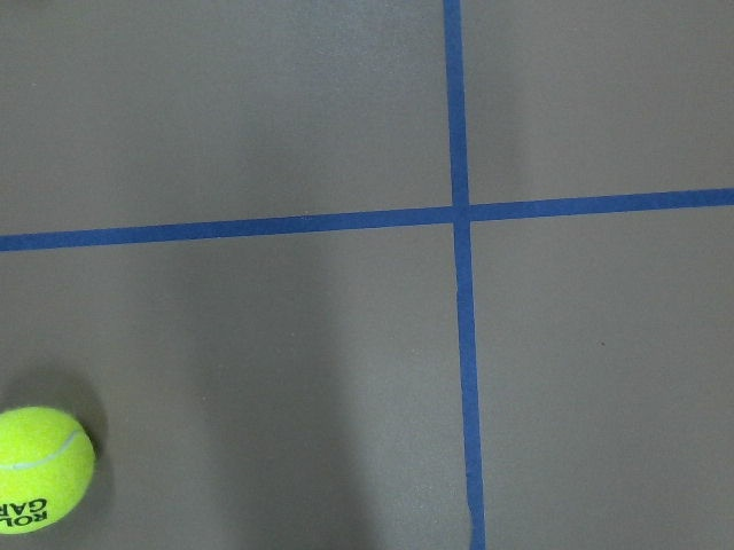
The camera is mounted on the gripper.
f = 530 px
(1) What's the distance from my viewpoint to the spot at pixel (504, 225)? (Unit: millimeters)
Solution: 322
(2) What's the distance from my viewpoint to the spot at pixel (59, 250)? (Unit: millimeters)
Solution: 333
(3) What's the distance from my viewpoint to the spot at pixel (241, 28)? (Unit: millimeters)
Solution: 321
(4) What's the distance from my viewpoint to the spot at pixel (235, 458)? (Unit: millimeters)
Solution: 338
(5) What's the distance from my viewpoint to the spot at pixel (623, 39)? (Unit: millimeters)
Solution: 313
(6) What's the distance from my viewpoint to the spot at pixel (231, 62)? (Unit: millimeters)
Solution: 322
